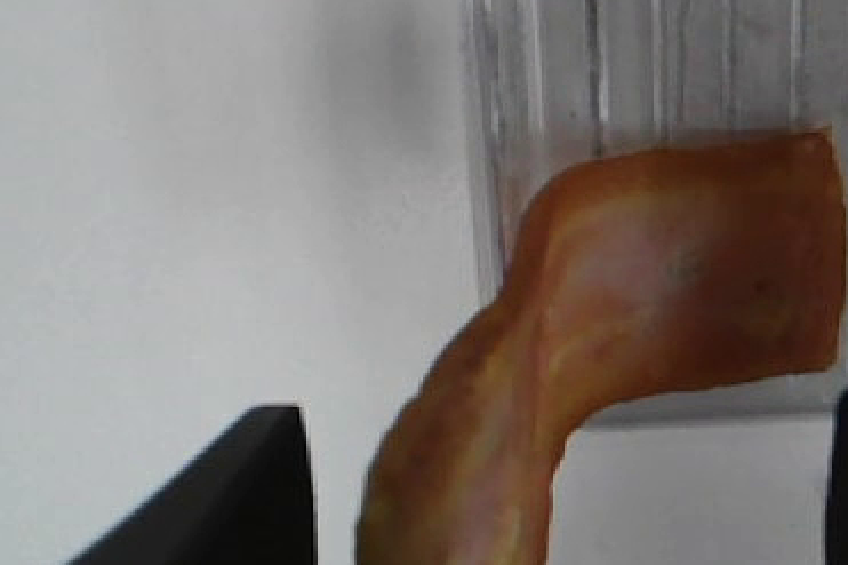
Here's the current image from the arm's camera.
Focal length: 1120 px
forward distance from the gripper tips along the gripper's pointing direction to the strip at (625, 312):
6.4cm
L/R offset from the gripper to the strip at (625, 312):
Right 1.1cm
